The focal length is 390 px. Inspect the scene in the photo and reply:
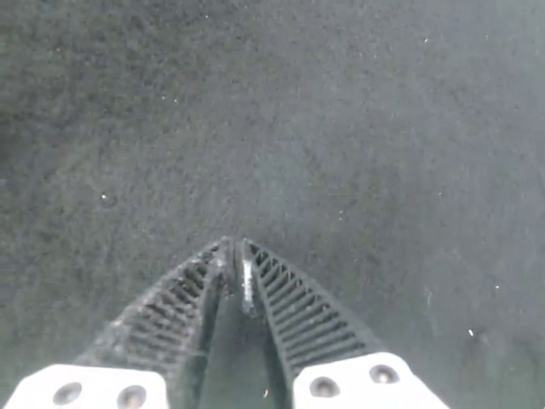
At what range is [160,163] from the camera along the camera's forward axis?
15.8 centimetres

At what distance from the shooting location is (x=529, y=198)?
221 millimetres

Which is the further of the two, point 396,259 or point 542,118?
point 542,118

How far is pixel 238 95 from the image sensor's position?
17.5 centimetres

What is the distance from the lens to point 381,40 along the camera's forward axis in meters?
0.207

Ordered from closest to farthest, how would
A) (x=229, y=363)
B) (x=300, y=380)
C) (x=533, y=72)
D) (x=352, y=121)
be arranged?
1. (x=300, y=380)
2. (x=229, y=363)
3. (x=352, y=121)
4. (x=533, y=72)

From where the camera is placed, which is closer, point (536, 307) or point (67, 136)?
point (67, 136)

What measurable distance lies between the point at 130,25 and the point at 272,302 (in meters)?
0.132

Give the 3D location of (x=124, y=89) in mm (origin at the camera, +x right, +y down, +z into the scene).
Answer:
(-58, -44, 159)

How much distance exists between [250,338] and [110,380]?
79 millimetres

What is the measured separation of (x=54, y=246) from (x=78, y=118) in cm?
5.0

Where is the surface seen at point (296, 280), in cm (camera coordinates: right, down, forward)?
(0.8, 2.3, 11.0)

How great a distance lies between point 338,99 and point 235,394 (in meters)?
0.140

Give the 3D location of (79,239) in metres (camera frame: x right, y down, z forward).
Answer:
(-0.069, 0.015, 0.143)

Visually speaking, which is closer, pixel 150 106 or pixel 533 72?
pixel 150 106

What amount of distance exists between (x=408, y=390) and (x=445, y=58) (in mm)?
200

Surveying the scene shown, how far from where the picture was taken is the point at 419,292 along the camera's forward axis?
0.612ft

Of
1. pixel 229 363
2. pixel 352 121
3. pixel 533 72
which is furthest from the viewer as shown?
pixel 533 72

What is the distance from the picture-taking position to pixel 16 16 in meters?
0.150

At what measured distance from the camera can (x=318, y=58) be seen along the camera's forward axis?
0.192m

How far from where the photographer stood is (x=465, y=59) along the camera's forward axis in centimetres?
22.5

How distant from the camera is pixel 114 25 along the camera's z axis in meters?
0.162

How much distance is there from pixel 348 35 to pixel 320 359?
169mm
